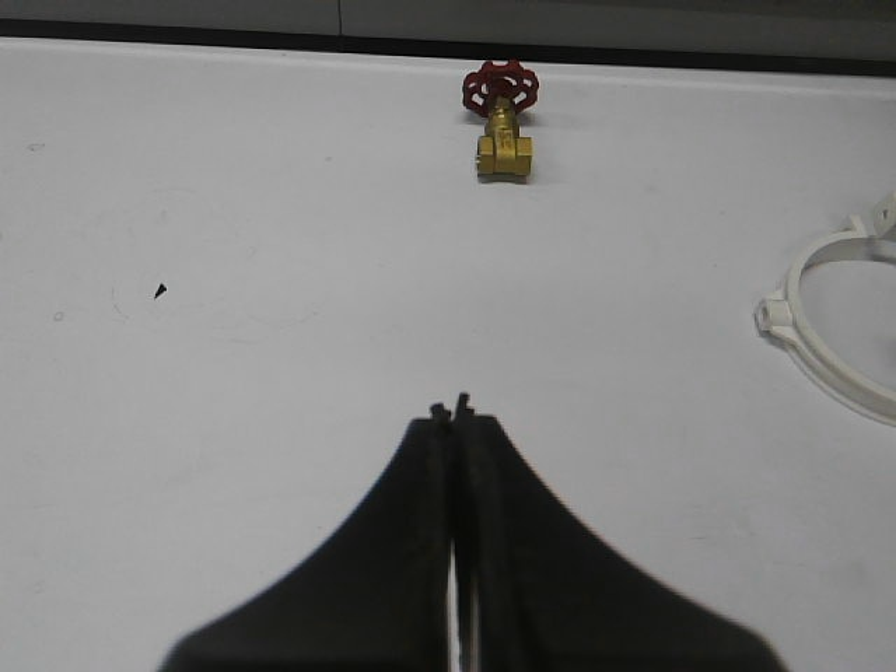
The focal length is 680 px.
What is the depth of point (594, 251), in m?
0.416
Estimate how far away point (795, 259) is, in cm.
39.6
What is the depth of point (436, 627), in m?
0.066
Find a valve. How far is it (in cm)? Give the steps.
Pixel: (499, 91)
Opposite edges: (501, 65), (501, 172)
Apparent size = 172 - 65 = 107 px
Physical size: about 7.1 cm
Depth = focal length * physical size / apparent size = 680 * 7.1 / 107 = 45.1 cm
